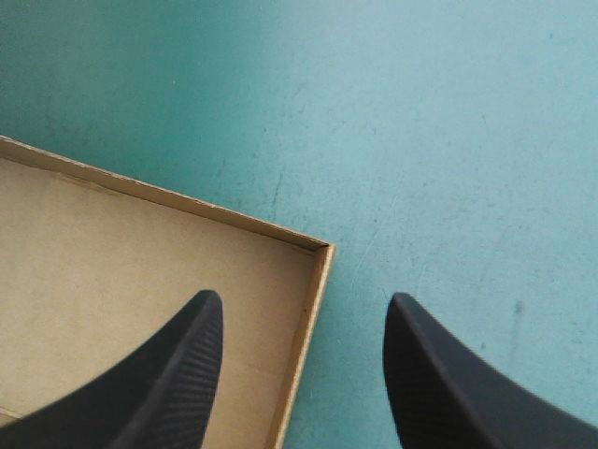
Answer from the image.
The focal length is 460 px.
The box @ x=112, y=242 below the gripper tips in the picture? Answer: No.
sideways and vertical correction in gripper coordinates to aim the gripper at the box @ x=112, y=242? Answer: Left: 14.4 cm, down: 8.1 cm.
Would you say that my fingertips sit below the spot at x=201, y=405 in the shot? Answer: No.
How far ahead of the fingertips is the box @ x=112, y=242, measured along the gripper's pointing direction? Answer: 21.9 cm.
